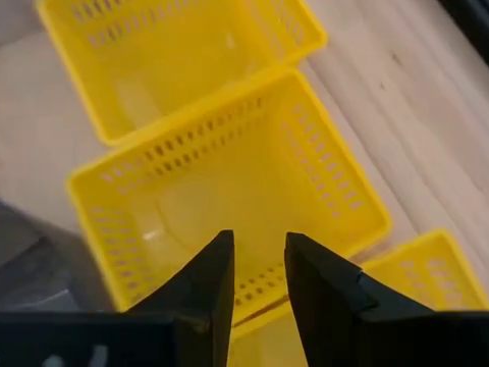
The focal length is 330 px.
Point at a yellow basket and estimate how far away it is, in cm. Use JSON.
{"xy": [241, 166], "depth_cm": 24.0}
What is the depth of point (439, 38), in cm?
27.4
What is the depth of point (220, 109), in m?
0.193
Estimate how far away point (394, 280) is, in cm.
21.8
